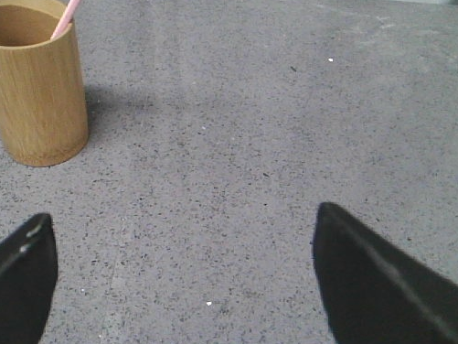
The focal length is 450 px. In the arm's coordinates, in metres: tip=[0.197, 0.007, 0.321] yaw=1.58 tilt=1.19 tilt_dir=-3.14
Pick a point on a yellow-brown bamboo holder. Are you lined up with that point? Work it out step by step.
Yellow-brown bamboo holder: at (31, 76)
Where the gripper would land if lowered vertically: below the picture
Error right in the picture ≈ -0.114 m
Error up in the picture ≈ 0.203 m
Picture right, in the arm's axes = (cos(yaw), sin(yaw)) = (cos(1.58), sin(1.58)) = (-0.009, 1.000)
Picture up, in the arm's axes = (-sin(yaw), cos(yaw)) = (-1.000, -0.009)
Move = error right × picture right + error up × picture up = -0.114 × (-0.009, 1.000) + 0.203 × (-1.000, -0.009) = (-0.202, -0.116) m
New position = tip + move = (0.197, 0.007) + (-0.202, -0.116) = (-0.005, -0.109) m
Length of the move = √((-0.202)² + (-0.116)²) = 0.233 m
Lined up (within 0.02 m)? 0.233 ≥ 0.02, so no
